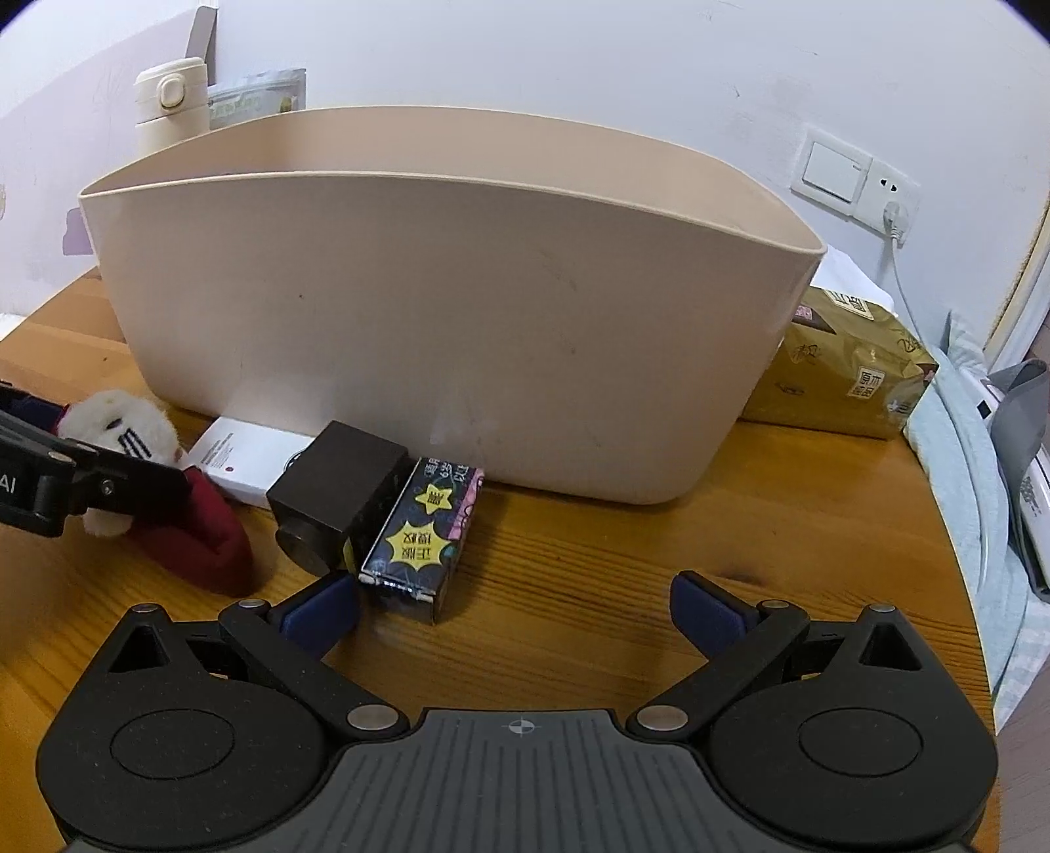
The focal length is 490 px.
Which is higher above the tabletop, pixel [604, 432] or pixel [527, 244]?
pixel [527, 244]
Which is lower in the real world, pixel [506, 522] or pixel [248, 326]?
pixel [506, 522]
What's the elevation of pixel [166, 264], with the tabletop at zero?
roughly 8.9 centimeters
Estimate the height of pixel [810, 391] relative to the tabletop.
roughly 3.0 centimeters
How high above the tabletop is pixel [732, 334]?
roughly 9.1 centimeters
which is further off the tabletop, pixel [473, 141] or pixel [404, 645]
pixel [473, 141]
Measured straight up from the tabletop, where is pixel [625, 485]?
roughly 2.0 centimeters
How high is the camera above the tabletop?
roughly 14.7 centimeters
